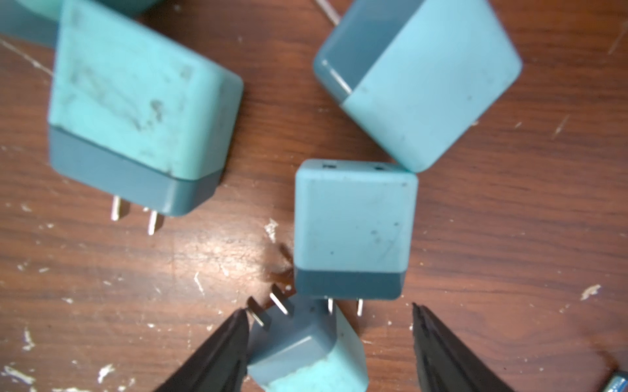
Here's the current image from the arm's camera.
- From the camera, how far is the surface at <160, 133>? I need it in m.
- ~0.062 m.
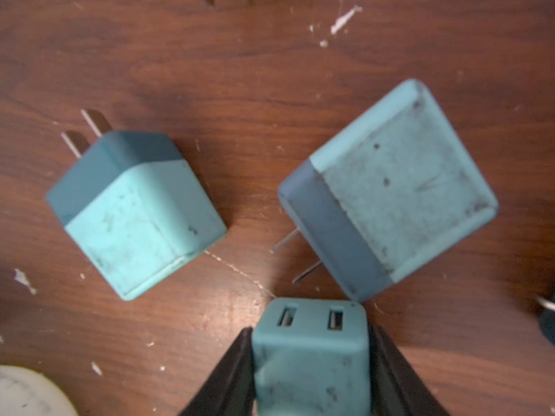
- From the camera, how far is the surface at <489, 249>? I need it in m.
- ~0.075 m.
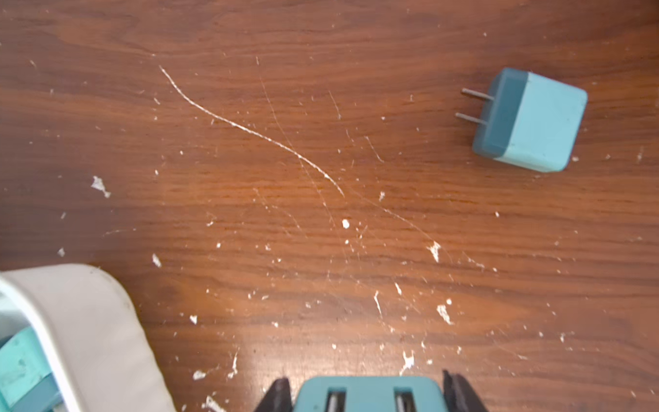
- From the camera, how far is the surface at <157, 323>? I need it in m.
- ~0.233 m.
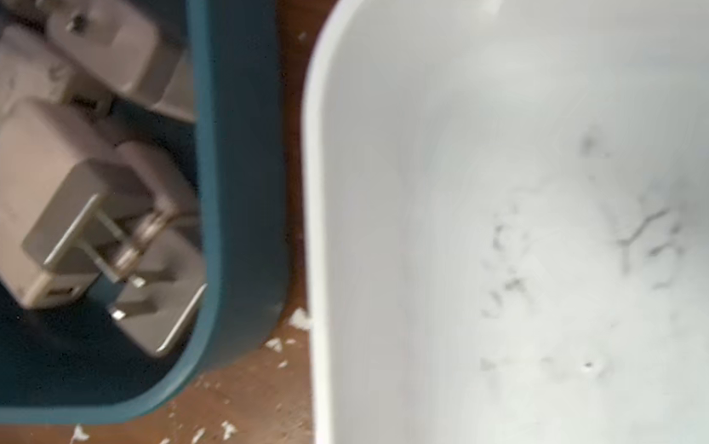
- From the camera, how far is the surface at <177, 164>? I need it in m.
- ~0.273 m.
